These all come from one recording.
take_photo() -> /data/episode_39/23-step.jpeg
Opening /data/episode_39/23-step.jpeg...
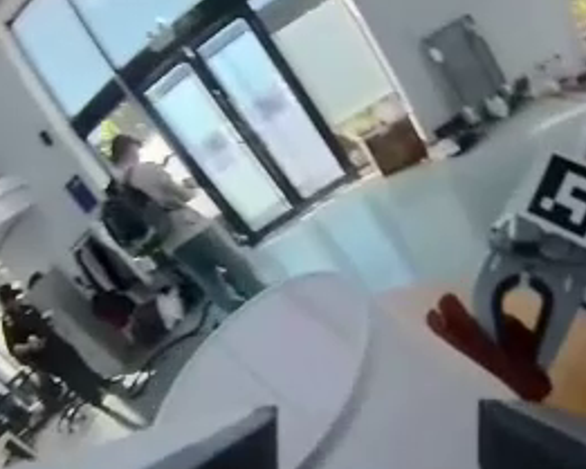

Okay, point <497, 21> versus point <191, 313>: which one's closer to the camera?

point <497, 21>

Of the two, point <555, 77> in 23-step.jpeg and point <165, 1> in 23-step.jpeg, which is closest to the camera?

point <555, 77> in 23-step.jpeg

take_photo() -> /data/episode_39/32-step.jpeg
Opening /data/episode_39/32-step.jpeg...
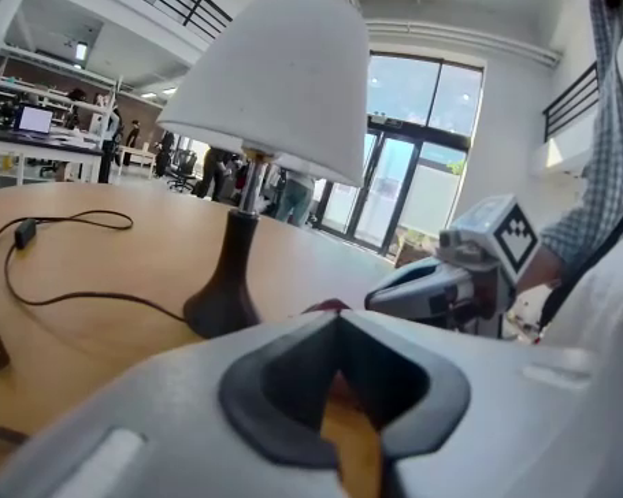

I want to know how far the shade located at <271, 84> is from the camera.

~0.10m

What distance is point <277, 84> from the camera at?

~0.10m

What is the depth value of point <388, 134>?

~3.22m

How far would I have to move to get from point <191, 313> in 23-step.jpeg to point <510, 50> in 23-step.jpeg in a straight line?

~4.29m

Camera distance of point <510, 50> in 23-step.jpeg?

~2.61m

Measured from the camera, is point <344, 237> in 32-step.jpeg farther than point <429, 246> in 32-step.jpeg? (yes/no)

yes

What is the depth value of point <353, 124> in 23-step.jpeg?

~3.48m

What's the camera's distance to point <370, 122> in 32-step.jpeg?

~3.31m

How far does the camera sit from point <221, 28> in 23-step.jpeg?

~3.20m

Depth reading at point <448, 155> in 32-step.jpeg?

~2.82m

